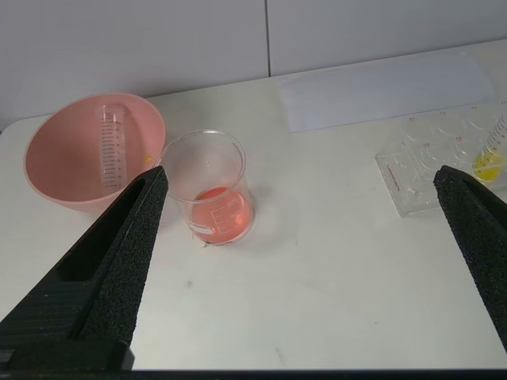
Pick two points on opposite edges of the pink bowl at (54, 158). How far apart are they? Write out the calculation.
Real size ≈ 14.9 cm
Edges: (41, 194), (147, 101)
Apparent size = √((147 - 41)² + (194 - 101)²) = 141 px
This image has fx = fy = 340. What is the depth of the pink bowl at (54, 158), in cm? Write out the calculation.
Distance from the camera = focal length × real size / apparent size = 340 × 14.9 / 141 = 35.9 cm
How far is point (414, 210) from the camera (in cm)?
39.2
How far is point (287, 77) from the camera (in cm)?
51.1
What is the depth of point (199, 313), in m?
0.346
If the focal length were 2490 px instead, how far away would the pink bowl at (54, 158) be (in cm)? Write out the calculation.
Distance from the camera = focal length × real size / apparent size = 2490 × 14.9 / 141 = 263.1 cm
